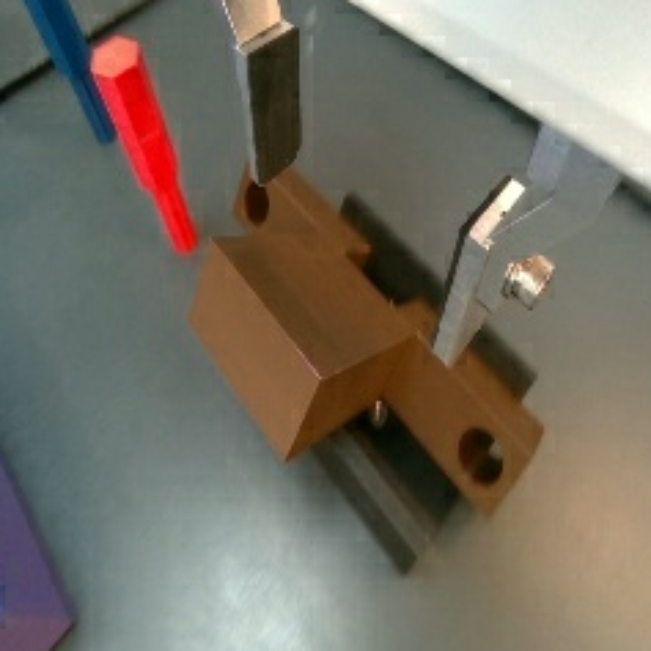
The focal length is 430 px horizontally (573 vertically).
how much farther the spot at pixel (x=177, y=124) is than the spot at pixel (x=284, y=221) (cm) = 10
the spot at pixel (x=369, y=624) camera depth (cm) = 19
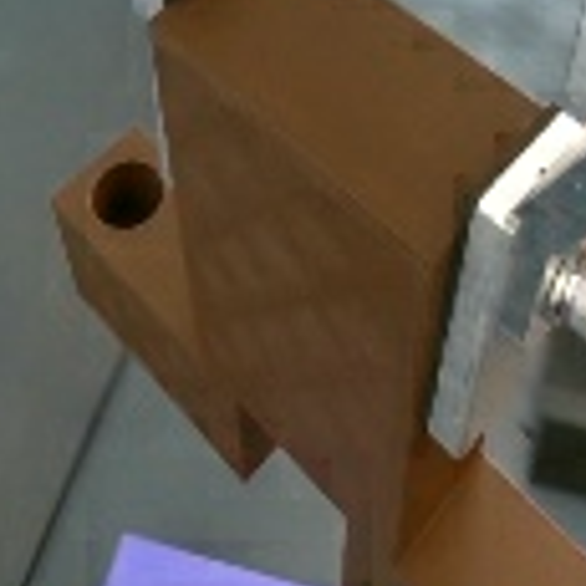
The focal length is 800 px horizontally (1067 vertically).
how much farther the spot at pixel (x=160, y=466) is than the spot at pixel (x=394, y=430) (cm) = 35
the spot at pixel (x=78, y=410) camera depth (cm) = 50
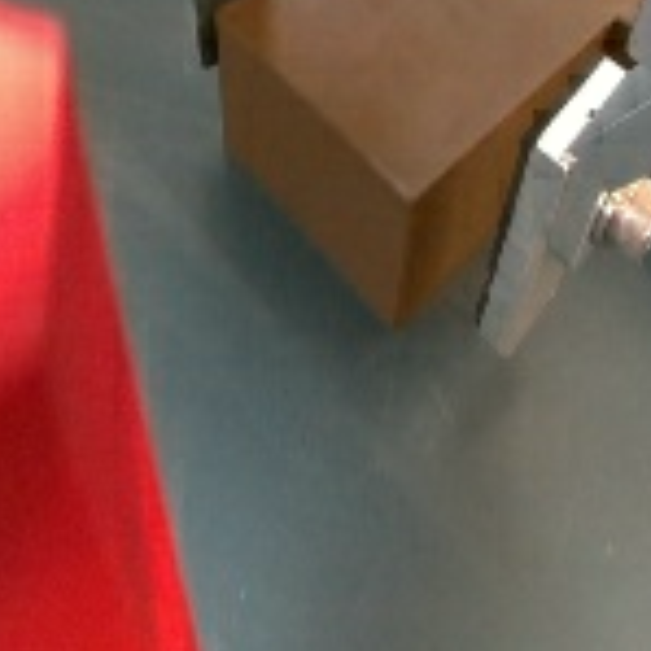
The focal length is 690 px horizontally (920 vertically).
how much farther the spot at pixel (x=194, y=351) is than the spot at pixel (x=6, y=159) (cm) = 12
the spot at pixel (x=28, y=10) camera depth (cm) = 20
